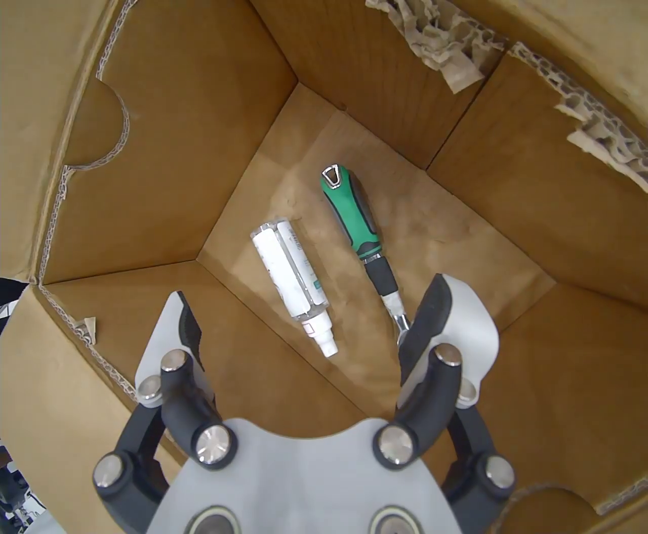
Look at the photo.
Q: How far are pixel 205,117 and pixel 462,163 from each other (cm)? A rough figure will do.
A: Pixel 205,117 and pixel 462,163 are 18cm apart.
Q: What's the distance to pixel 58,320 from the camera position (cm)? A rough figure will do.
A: Pixel 58,320 appears at a camera distance of 15cm.
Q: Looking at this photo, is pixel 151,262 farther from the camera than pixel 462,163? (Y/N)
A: Y
